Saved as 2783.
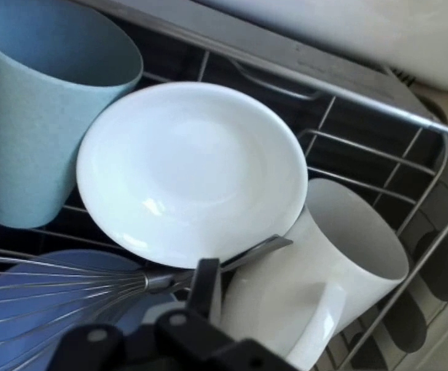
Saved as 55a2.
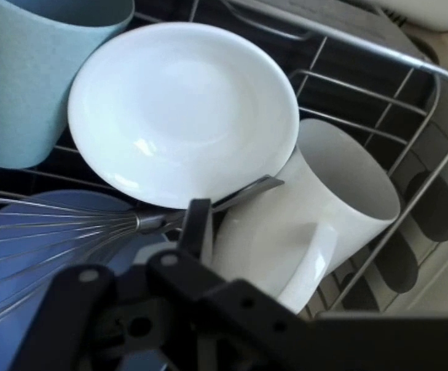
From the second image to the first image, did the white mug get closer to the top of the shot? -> No.
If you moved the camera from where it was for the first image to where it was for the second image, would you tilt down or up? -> Down.
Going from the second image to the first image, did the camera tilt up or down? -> Up.
